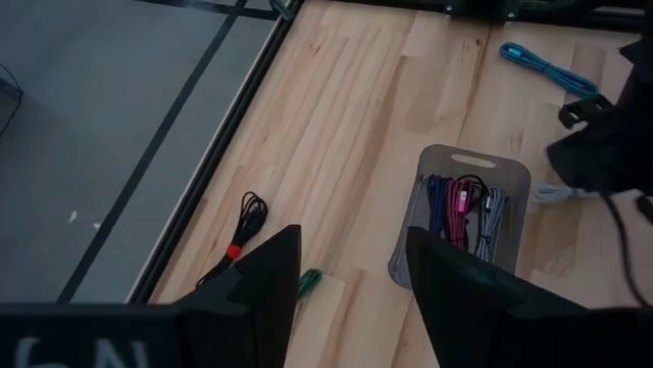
from the fingertips, is the translucent tray at (464, 216) under 30 cm away
Return JSON.
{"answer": false}
